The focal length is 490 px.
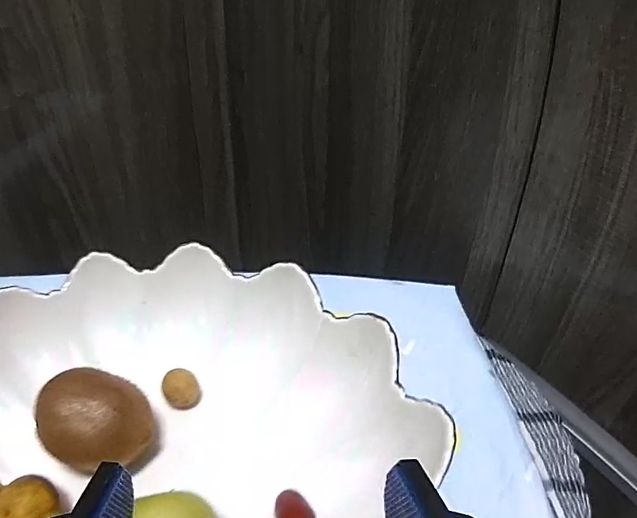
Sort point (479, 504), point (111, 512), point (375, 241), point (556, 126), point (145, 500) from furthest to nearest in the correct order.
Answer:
point (375, 241) > point (556, 126) > point (479, 504) > point (145, 500) > point (111, 512)

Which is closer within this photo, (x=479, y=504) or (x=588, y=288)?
(x=479, y=504)

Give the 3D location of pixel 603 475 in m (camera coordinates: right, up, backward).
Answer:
(0.241, -0.162, -0.324)

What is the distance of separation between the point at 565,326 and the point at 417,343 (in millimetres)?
118

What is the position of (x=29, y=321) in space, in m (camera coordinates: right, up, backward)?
(-0.171, -0.033, -0.253)

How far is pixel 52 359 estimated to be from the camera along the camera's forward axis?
0.844 ft

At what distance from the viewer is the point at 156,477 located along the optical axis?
8.94 inches

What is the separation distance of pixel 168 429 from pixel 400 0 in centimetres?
33.8

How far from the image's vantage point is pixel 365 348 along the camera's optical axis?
0.787 feet

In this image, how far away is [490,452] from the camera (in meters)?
0.25

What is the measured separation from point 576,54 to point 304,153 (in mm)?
301

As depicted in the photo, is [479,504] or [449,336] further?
[449,336]

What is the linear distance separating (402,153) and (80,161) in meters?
0.33

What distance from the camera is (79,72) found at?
43.5cm

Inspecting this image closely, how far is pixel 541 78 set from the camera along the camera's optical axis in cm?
27.8

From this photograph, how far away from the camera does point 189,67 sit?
1.704 ft

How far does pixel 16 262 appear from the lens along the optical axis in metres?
0.47

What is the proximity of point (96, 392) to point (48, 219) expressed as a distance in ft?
1.15

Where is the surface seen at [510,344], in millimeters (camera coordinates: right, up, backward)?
(158, -65, -375)

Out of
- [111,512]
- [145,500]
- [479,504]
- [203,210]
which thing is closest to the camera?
[111,512]

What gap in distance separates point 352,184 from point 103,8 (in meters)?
0.31

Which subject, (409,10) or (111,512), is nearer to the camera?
(111,512)

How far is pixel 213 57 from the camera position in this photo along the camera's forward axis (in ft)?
1.75
